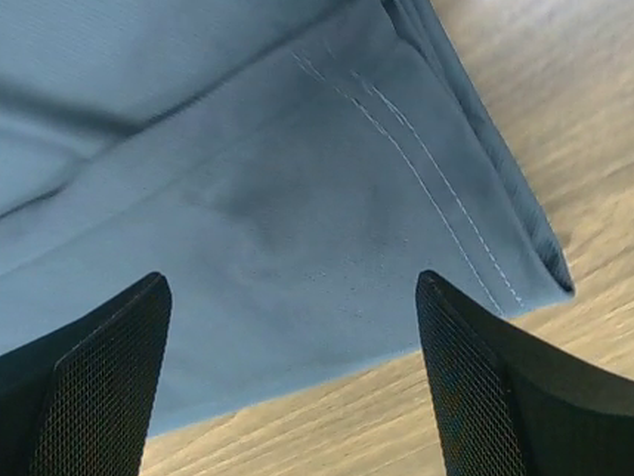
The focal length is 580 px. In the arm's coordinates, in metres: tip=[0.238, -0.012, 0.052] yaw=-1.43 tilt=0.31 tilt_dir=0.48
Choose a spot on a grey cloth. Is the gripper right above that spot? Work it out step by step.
Grey cloth: pixel (123, 64)
Where the gripper would land: (306, 204)
Error right in the picture ≈ -0.050 m
Error up in the picture ≈ 0.044 m
Picture right, in the arm's axes = (cos(yaw), sin(yaw)) = (cos(-1.43), sin(-1.43)) = (0.140, -0.990)
Picture up, in the arm's axes = (-sin(yaw), cos(yaw)) = (0.990, 0.140)
Move = error right × picture right + error up × picture up = -0.050 × (0.140, -0.990) + 0.044 × (0.990, 0.140) = (0.037, 0.056) m
Goal = tip + move = (0.238, -0.012) + (0.037, 0.056) = (0.275, 0.044) m
Distance to move = √(0.037² + 0.056²) = 0.067 m
Lined up (within 0.02 m)? 0.067 ≥ 0.02, so no
